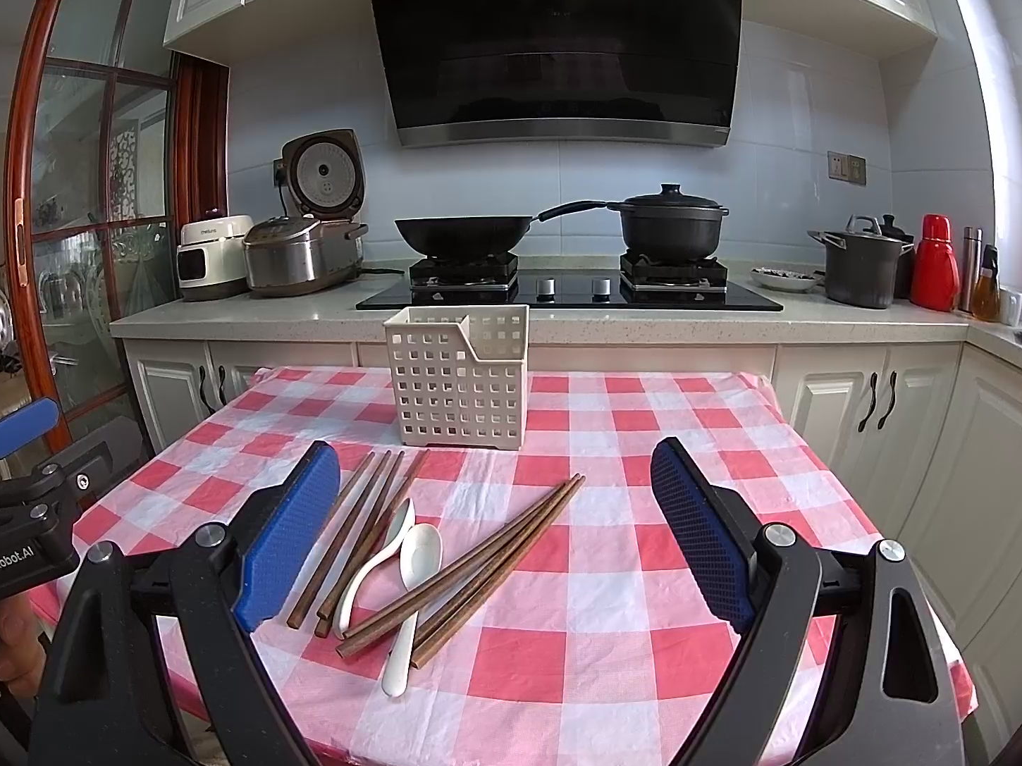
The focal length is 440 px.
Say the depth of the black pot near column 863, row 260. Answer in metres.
0.668 m.
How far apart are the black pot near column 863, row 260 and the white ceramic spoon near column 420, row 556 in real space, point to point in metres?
0.969 m.
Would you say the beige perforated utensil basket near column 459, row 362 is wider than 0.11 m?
Yes.
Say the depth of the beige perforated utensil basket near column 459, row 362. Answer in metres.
0.453 m.
